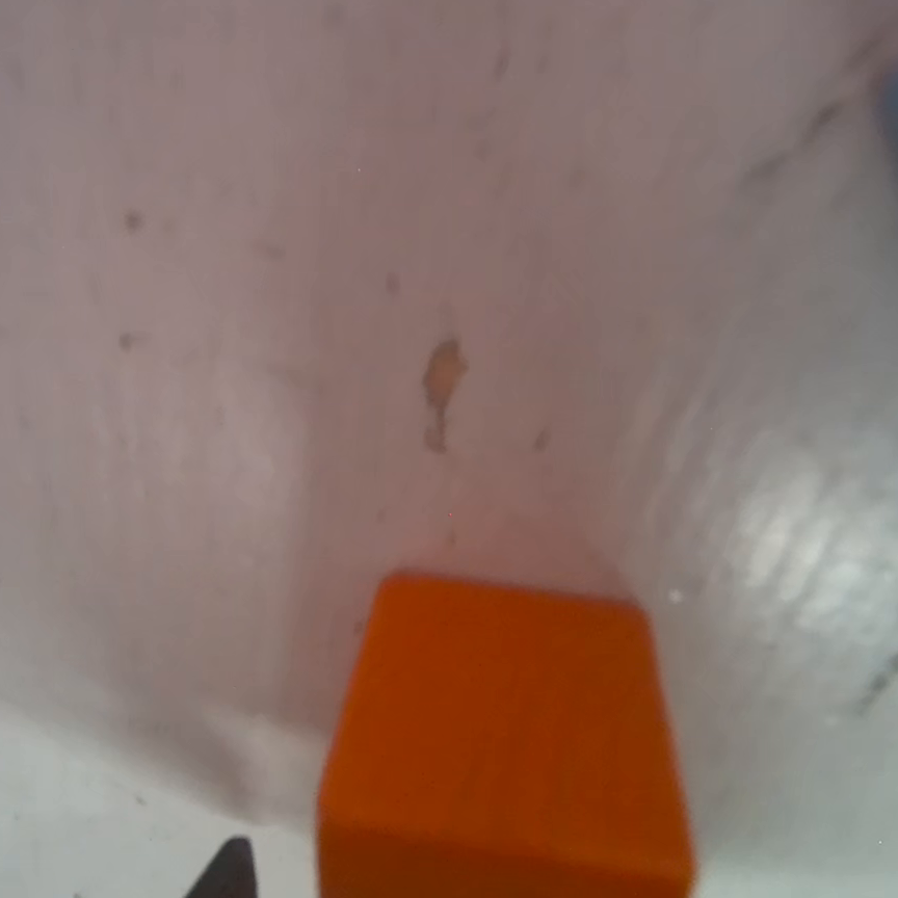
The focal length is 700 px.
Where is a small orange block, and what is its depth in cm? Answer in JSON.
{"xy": [505, 857], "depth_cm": 5.4}
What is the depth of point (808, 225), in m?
0.056
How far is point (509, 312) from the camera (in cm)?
6.3
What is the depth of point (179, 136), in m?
0.060
